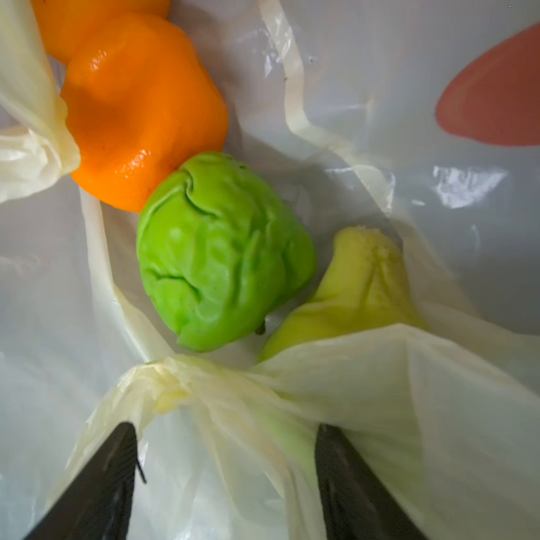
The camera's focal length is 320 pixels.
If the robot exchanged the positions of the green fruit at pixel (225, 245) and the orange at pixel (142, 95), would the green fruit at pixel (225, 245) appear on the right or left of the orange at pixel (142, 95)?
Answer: Left
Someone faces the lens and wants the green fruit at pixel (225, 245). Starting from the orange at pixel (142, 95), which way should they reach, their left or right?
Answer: Left
